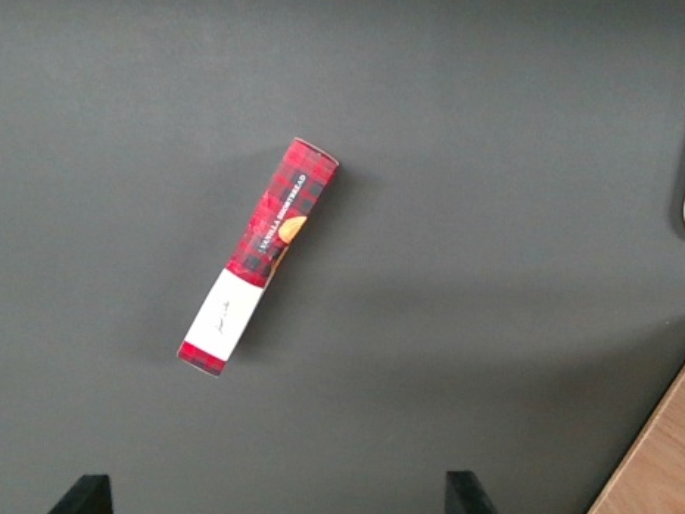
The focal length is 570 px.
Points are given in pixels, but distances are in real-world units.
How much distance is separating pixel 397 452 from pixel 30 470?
0.40m

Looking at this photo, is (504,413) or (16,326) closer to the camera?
(16,326)

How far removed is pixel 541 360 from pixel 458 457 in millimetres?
138

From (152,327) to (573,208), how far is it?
0.43 meters

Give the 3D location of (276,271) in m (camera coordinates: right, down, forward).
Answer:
(-0.066, 0.015, 0.564)

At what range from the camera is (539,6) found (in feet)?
1.74

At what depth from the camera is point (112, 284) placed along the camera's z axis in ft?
1.82

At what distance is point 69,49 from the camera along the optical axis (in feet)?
1.68

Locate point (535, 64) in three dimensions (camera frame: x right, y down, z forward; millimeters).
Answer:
(176, -175, 541)

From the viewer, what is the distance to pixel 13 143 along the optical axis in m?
0.53

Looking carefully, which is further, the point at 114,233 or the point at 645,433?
the point at 645,433

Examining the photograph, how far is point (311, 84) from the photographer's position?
531 mm

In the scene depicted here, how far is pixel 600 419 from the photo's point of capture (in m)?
0.61

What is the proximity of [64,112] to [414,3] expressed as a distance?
333 millimetres

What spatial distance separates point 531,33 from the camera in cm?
53.5

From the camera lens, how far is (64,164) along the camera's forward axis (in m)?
0.53

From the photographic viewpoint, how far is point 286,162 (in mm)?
469

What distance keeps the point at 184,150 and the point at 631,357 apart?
19.52 inches

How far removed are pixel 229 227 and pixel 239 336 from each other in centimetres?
11.2

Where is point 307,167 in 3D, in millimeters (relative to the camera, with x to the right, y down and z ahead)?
(-29, -72, 469)

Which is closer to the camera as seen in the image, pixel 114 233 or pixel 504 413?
pixel 114 233
